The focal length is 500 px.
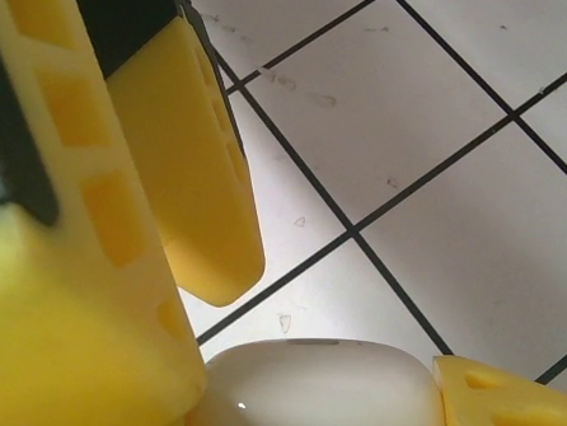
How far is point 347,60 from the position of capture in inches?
10.36

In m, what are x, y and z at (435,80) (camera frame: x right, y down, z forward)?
(0.078, -0.068, 0.254)

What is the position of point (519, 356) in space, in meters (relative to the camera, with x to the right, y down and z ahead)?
(0.101, 0.062, 0.211)

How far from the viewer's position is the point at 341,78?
261 millimetres

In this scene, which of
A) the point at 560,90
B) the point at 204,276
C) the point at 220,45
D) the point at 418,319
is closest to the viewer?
the point at 204,276

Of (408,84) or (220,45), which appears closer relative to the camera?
(408,84)

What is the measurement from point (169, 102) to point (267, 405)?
0.217 feet

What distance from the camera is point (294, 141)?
0.253 m

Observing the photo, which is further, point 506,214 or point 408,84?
point 408,84

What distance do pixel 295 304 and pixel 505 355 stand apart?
0.306 ft

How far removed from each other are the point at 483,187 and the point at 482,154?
0.017 metres

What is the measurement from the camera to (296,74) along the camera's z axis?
0.867ft

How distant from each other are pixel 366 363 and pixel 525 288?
0.553 ft

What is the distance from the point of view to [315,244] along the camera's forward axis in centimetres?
23.6

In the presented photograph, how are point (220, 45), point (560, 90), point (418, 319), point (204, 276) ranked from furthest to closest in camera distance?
point (220, 45), point (560, 90), point (418, 319), point (204, 276)

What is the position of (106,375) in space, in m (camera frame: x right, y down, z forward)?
(-0.017, 0.015, 0.048)

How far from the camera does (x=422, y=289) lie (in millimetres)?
224

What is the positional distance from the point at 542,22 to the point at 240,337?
223mm

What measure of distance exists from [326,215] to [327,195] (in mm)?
10

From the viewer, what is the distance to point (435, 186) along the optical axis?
0.779ft

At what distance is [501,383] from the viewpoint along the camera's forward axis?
0.078 metres

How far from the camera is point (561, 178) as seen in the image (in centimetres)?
23.1

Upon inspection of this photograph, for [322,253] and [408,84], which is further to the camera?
[408,84]
